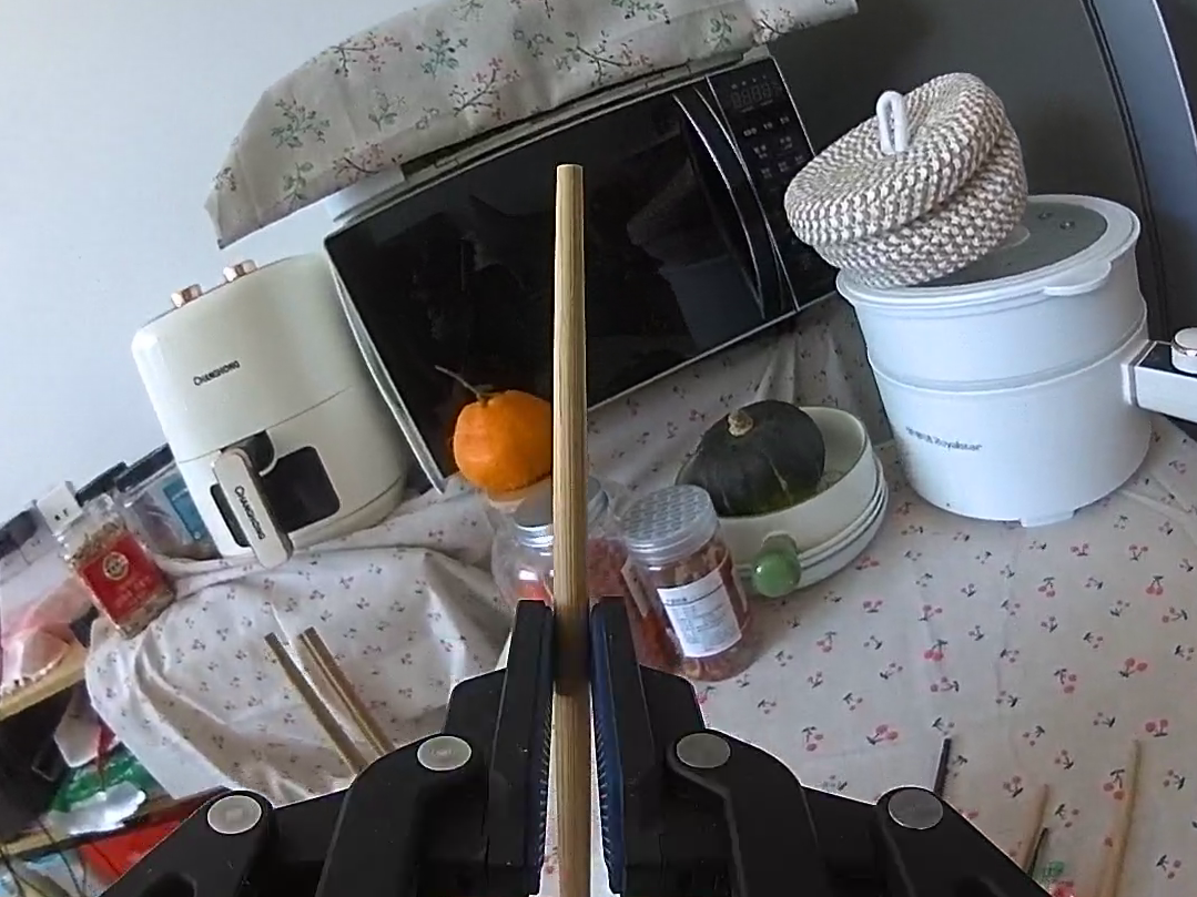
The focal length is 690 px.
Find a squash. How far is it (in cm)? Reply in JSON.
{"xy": [505, 428], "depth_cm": 47.9}
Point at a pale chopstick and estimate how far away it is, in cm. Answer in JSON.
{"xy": [572, 753], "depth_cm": 11.6}
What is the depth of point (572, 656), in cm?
11.7
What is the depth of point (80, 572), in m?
0.60
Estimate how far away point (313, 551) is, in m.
0.64
